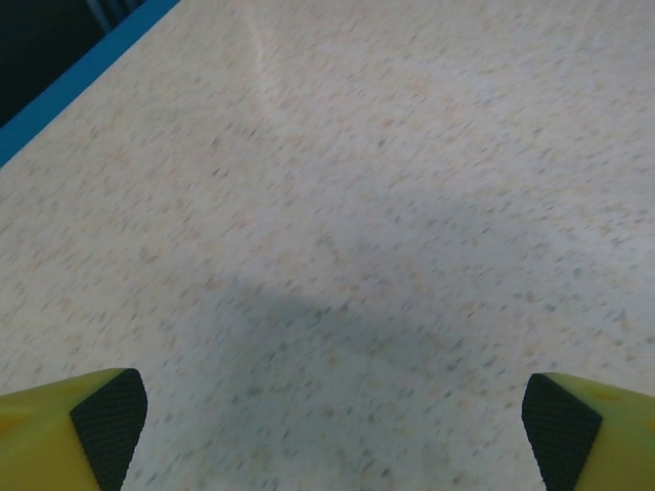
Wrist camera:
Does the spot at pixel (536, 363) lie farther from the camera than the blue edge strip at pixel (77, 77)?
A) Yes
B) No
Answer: B
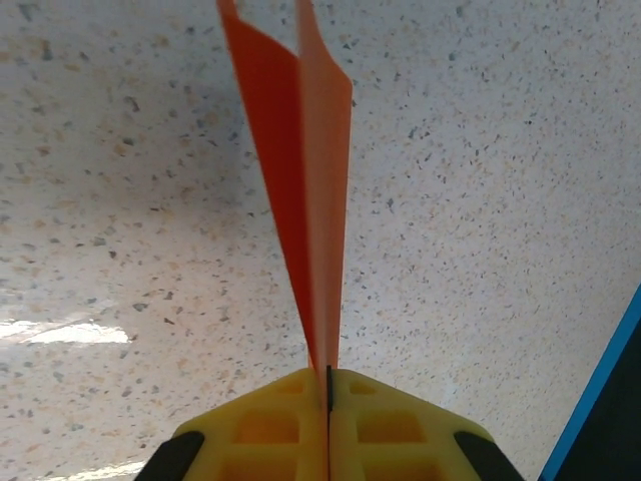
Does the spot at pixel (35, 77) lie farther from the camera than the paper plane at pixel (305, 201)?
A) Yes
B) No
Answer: B
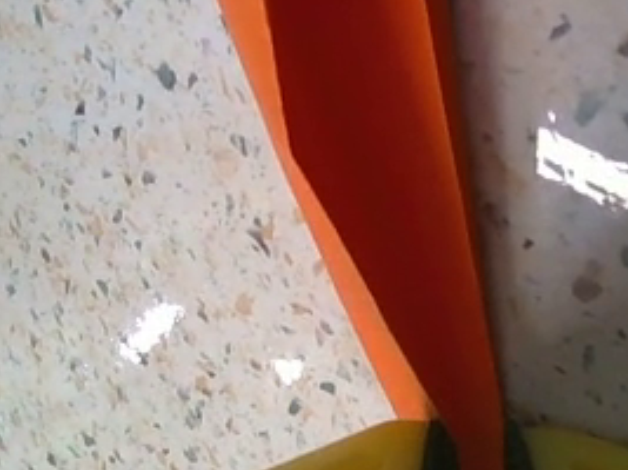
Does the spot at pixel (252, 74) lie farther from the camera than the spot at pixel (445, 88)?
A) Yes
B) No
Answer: A
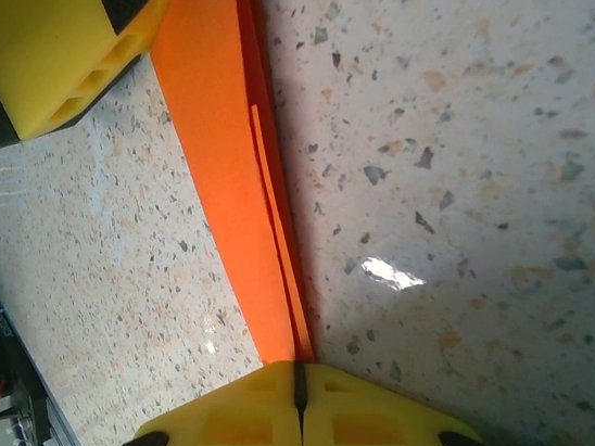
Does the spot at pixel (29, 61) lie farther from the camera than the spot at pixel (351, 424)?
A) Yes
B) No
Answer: A
